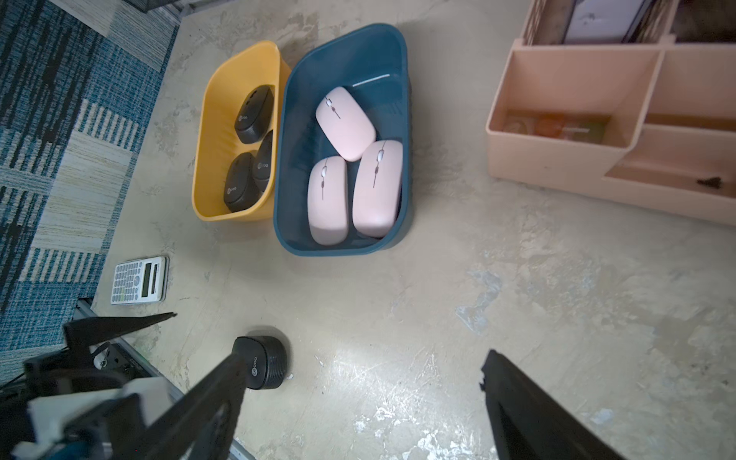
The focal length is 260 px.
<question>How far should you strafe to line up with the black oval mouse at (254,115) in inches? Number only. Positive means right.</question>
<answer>-7.0</answer>
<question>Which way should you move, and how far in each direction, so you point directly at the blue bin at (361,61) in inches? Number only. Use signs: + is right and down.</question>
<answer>(-0.2, -4.7)</answer>
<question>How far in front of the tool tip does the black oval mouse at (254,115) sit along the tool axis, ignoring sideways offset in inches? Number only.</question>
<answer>15.0</answer>
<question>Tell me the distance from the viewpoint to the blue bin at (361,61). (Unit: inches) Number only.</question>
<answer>13.2</answer>
